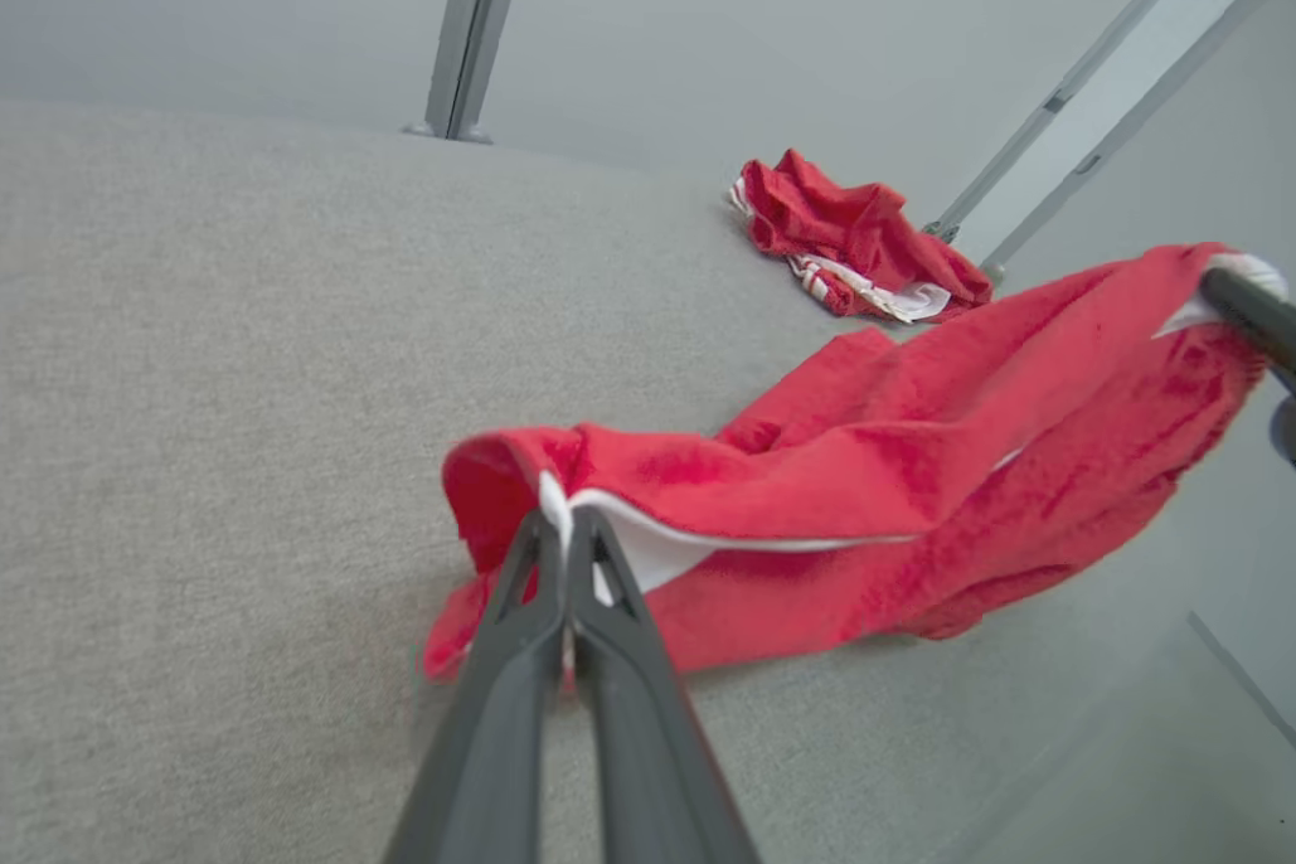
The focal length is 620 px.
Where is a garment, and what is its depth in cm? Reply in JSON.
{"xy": [878, 268], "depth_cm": 43.5}
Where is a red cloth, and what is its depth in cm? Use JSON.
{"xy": [867, 451], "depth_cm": 16.6}
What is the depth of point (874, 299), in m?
0.43
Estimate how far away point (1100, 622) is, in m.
0.35
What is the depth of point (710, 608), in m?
0.17
